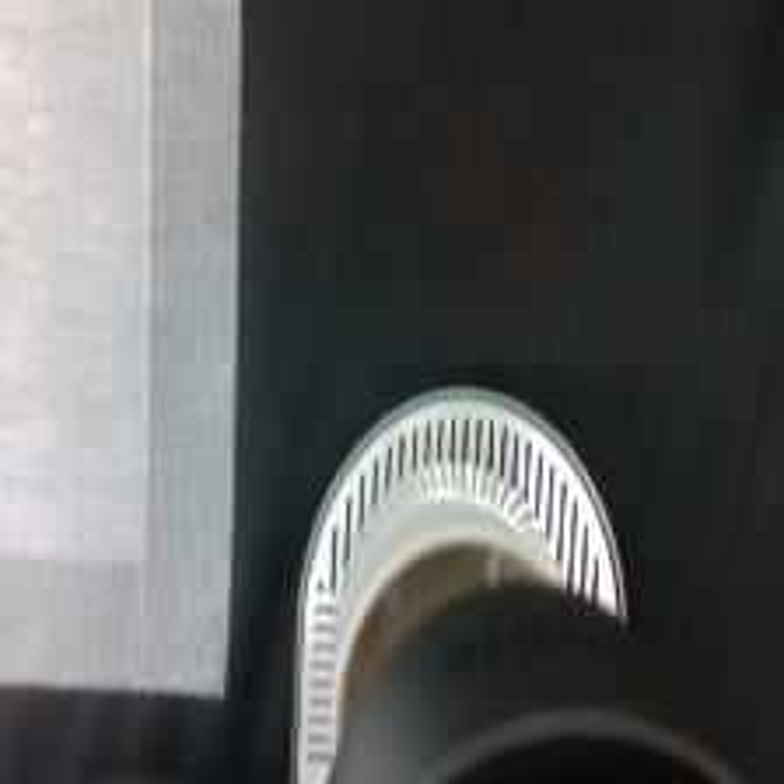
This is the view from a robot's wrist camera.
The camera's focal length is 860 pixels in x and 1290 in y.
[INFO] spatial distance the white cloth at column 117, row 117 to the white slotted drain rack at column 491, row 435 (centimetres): 20
